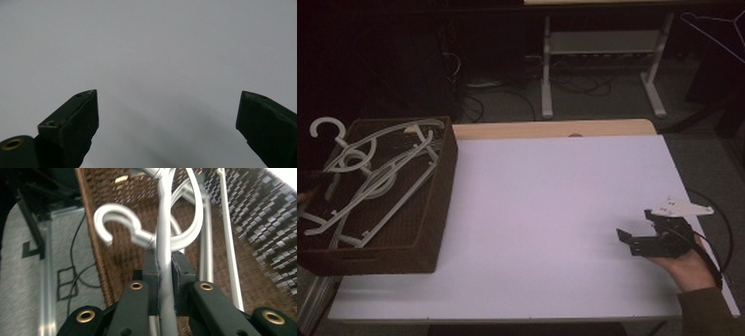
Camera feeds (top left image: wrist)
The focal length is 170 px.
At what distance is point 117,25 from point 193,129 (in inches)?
7.19

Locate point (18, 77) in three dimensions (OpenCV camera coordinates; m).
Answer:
(-0.154, -0.008, 0.206)

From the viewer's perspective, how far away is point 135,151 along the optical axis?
150mm

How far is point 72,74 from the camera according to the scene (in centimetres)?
20.4

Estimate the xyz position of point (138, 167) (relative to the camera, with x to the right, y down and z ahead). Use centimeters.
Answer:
(-0.9, 6.9, 14.2)

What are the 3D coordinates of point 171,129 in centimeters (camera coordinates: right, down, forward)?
(2.2, 4.2, 16.1)

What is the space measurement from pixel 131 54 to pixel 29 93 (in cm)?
12.4

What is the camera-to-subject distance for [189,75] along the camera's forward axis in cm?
19.7

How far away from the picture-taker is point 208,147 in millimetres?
149

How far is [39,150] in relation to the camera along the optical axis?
2.52 inches

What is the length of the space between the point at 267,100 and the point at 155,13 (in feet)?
0.75

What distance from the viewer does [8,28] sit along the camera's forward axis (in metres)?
0.26

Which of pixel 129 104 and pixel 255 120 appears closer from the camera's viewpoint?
pixel 255 120

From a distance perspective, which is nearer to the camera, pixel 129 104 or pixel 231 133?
pixel 231 133

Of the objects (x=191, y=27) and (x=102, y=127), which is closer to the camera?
(x=102, y=127)

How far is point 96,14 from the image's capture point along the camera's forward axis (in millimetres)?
276

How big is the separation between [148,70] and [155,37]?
60 millimetres

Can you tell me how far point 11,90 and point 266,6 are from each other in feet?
1.22

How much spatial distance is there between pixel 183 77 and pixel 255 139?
11.8 centimetres

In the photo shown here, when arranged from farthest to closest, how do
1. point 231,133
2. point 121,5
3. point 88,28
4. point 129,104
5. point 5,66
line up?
point 121,5 > point 88,28 > point 5,66 > point 129,104 > point 231,133

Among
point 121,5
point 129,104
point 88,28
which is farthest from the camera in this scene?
point 121,5

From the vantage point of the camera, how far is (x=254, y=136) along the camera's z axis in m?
0.08

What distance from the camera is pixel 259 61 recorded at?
204 mm
